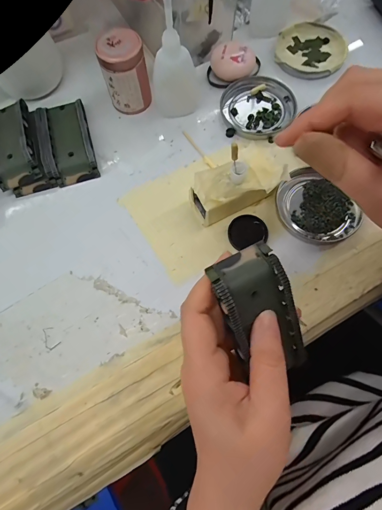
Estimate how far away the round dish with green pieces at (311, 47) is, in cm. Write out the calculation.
Edges: (274, 50), (348, 50)
Actual size ≈ 8.6 cm
Apparent size = 348 − 274 = 74 px
Focal length ≈ 300 px
Depth = focal length × actual size / apparent size = 300 × 8.6 / 74 = 34.9 cm
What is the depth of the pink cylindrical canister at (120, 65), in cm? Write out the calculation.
Edges: (115, 28), (130, 114)
Actual size ≈ 9.0 cm
Apparent size = √((130 − 115)² + (114 − 28)²) = 87 px
Depth = focal length × actual size / apparent size = 300 × 9.0 / 87 = 31.0 cm
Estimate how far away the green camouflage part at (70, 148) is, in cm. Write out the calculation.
Edges: (56, 106), (75, 183)
Actual size ≈ 8.3 cm
Apparent size = √((75 − 56)² + (183 − 106)²) = 79 px
Depth = focal length × actual size / apparent size = 300 × 8.3 / 79 = 31.5 cm
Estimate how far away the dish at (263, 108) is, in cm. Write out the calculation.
Edges: (220, 108), (297, 108)
Actual size ≈ 8.4 cm
Apparent size = 297 − 220 = 77 px
Depth = focal length × actual size / apparent size = 300 × 8.4 / 77 = 32.7 cm
